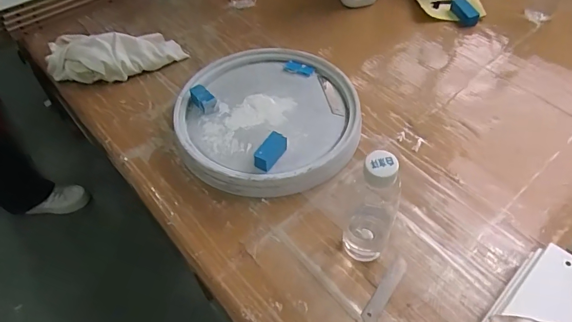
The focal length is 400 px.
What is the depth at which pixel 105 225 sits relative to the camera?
1.52 m

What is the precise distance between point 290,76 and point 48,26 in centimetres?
56.6

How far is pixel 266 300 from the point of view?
1.589ft

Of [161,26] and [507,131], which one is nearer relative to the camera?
[507,131]

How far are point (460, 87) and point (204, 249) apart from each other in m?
0.53

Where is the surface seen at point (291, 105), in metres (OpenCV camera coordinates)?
(0.010, -0.092, 0.666)

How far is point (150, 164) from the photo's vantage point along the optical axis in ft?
2.02

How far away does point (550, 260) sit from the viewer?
0.45 m

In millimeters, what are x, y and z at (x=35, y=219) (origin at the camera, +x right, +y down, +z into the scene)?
(-904, 212, 1438)

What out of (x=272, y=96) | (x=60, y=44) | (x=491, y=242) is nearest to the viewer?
(x=491, y=242)

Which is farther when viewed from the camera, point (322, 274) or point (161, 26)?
point (161, 26)

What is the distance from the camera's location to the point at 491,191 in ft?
1.90

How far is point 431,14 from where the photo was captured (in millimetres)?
856

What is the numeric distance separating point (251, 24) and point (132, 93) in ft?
0.99

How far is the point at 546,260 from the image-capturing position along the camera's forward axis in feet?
1.47

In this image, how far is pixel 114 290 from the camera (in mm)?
1213

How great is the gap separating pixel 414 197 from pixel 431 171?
6.0 cm

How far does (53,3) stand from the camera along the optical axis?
85.7 centimetres

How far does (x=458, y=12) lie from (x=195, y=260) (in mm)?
732

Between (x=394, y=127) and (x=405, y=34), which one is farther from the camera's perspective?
(x=405, y=34)

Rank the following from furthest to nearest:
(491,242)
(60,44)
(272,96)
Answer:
(60,44) → (272,96) → (491,242)

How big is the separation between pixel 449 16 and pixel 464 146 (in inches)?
14.54

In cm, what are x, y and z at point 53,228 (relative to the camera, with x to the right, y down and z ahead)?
(-85.7, 24.8, 146.7)
